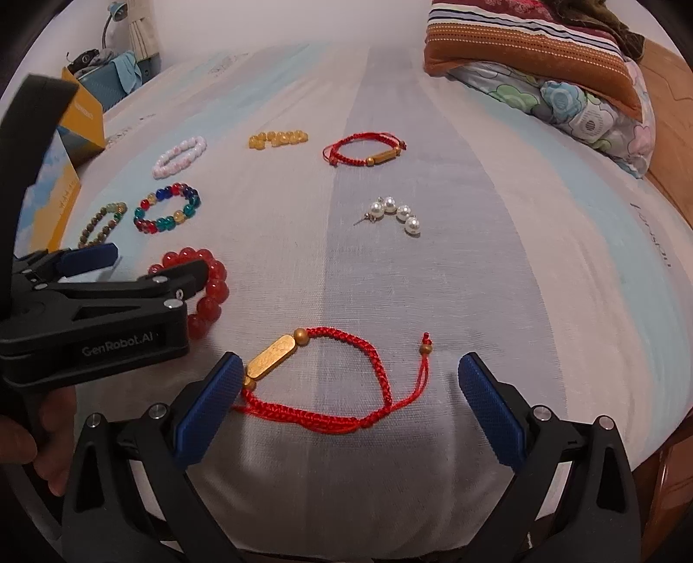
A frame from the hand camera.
The distance from the camera to the surface at (x=464, y=318) is one hundred thirty-nine millimetres.
The depth of the surface at (x=402, y=195) is one hundred ninety-four millimetres.
The surface at (x=408, y=497) is at a depth of eighty-seven millimetres.
